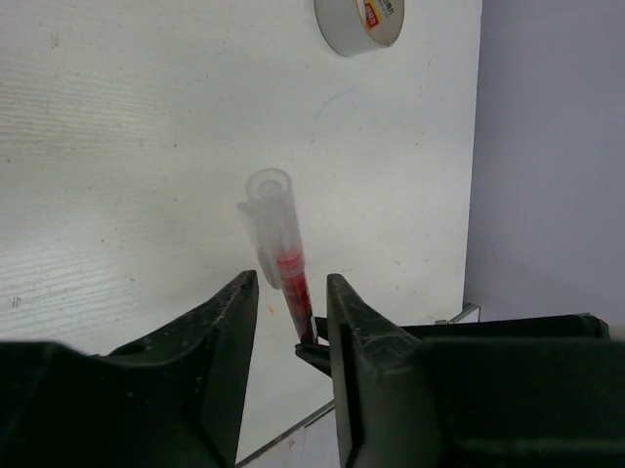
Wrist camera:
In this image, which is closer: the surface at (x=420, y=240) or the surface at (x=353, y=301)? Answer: The surface at (x=353, y=301) is the nearer one.
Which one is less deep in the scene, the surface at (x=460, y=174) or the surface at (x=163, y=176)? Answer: The closer one is the surface at (x=163, y=176).
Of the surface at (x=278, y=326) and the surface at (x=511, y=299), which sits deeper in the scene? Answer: The surface at (x=511, y=299) is farther.
